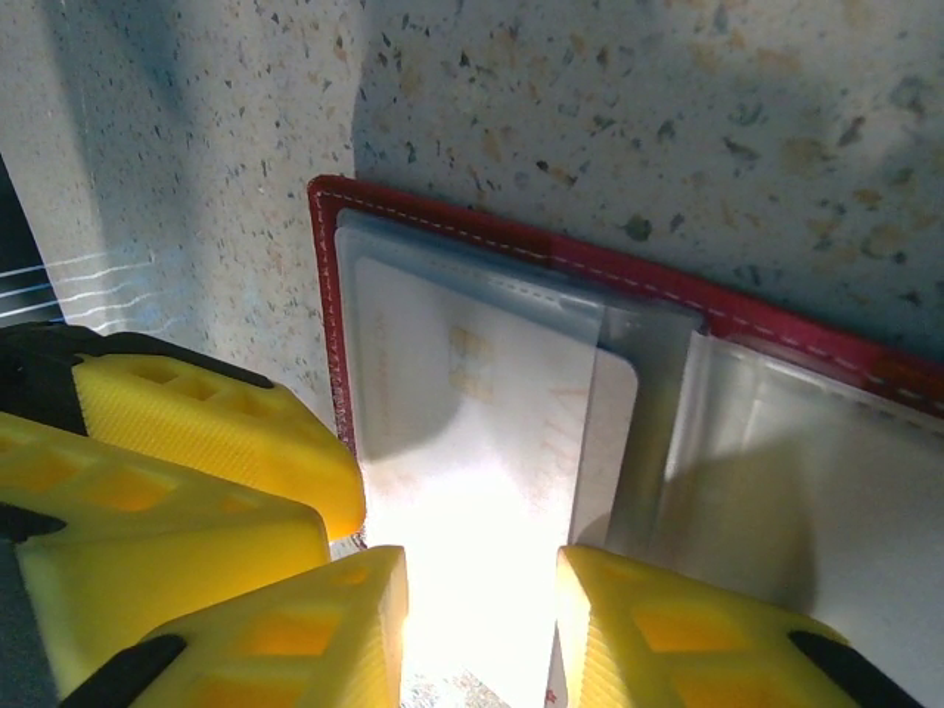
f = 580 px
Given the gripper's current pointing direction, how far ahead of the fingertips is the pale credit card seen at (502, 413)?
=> 0.3 inches
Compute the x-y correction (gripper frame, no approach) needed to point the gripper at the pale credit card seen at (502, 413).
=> right: 0.1 inches / up: 1.0 inches
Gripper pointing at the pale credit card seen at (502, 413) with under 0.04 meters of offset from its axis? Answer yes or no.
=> yes
